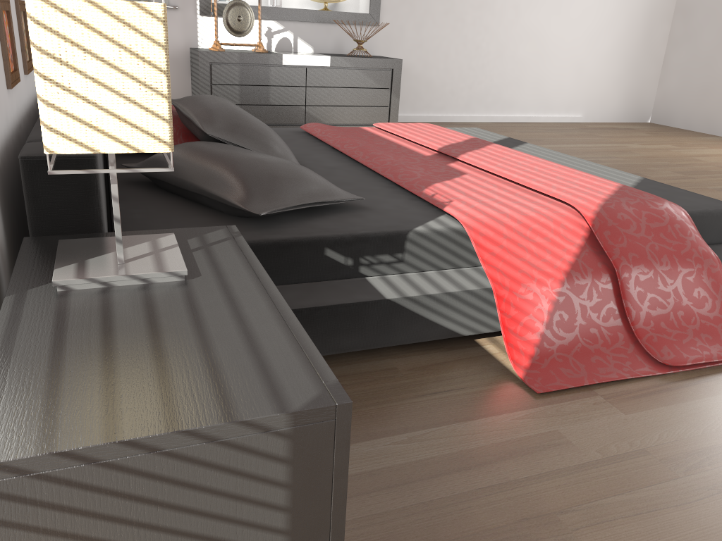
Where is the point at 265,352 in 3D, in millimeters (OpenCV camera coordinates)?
(-125, 107, 818)

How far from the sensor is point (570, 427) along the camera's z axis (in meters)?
1.43

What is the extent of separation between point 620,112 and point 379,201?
6030mm

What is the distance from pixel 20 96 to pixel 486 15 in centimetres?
528

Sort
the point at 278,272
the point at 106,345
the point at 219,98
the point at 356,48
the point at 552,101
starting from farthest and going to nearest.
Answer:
the point at 552,101
the point at 356,48
the point at 219,98
the point at 278,272
the point at 106,345

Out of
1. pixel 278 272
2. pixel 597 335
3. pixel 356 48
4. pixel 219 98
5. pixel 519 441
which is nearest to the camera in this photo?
pixel 519 441

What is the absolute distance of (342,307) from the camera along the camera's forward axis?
1.55 meters

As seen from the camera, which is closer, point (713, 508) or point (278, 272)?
point (713, 508)

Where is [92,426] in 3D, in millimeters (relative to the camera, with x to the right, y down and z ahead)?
(-280, 163, 651)

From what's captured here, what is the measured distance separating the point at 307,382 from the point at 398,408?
75 centimetres

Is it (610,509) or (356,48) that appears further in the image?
(356,48)

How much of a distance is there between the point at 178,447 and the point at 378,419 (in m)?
0.81

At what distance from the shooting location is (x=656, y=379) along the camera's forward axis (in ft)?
5.45

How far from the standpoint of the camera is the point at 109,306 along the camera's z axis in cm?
92

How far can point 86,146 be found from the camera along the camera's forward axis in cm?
91

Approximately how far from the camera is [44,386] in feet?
2.35

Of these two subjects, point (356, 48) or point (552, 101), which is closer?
point (356, 48)

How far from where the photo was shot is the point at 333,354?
169cm

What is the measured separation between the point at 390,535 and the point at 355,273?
0.77m

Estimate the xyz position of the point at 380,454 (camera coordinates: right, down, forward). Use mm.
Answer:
(40, 384, 1302)

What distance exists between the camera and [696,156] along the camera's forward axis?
203 inches

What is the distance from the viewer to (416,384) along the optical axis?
5.15 ft

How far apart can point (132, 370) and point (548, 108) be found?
6631mm
